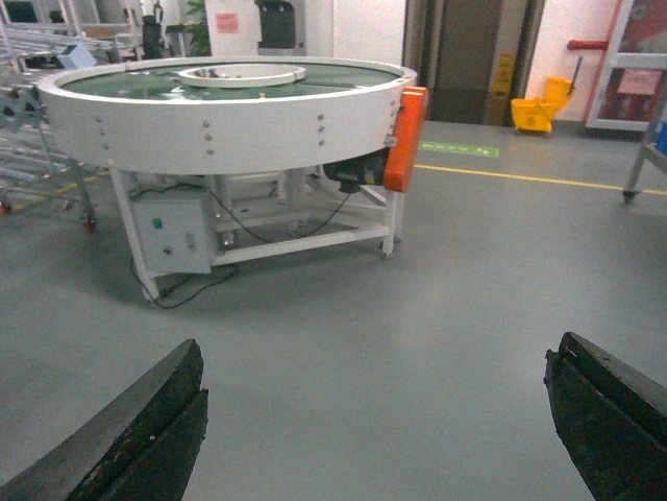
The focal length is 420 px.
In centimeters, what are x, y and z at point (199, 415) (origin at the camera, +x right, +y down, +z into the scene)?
(-3.3, 3.6, 9.7)

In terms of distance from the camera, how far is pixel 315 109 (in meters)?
1.390

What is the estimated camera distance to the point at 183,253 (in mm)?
1600

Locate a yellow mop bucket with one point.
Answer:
(540, 110)

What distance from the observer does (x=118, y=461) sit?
70 millimetres

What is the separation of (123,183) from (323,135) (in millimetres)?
708

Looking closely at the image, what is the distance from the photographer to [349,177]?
179.9cm

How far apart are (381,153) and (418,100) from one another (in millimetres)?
250

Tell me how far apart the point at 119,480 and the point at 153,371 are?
20mm

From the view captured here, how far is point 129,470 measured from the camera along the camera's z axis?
7.3cm

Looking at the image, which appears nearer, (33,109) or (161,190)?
(161,190)

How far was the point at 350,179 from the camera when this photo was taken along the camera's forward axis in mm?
1800

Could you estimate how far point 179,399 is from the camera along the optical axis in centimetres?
8.7

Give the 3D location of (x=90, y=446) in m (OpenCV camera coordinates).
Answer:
(-0.041, 0.030, 0.067)

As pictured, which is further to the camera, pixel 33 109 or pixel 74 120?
pixel 33 109

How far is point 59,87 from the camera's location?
64.85 inches

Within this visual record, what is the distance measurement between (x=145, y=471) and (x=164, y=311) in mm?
1784
